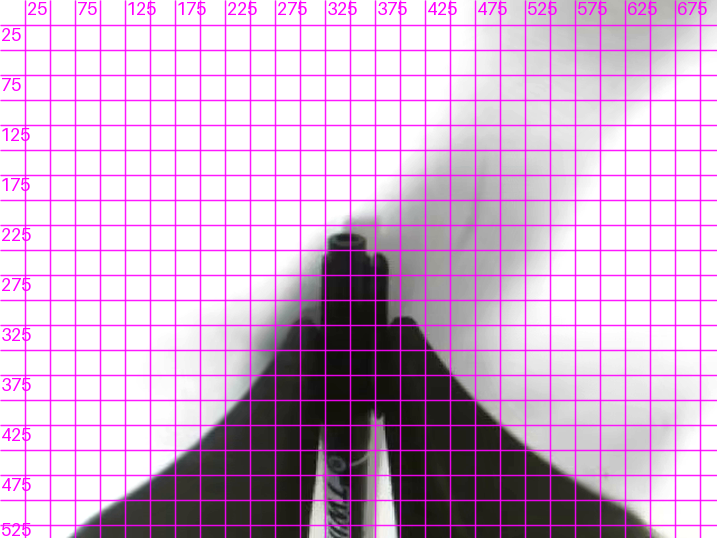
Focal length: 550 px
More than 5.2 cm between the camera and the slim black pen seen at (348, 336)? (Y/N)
Y
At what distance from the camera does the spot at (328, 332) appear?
about 11.7 cm
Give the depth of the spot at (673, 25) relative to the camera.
about 11.2 cm
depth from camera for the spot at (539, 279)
about 13.1 cm
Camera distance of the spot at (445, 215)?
about 12.5 cm
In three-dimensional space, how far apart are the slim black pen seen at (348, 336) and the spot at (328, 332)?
about 0.4 cm
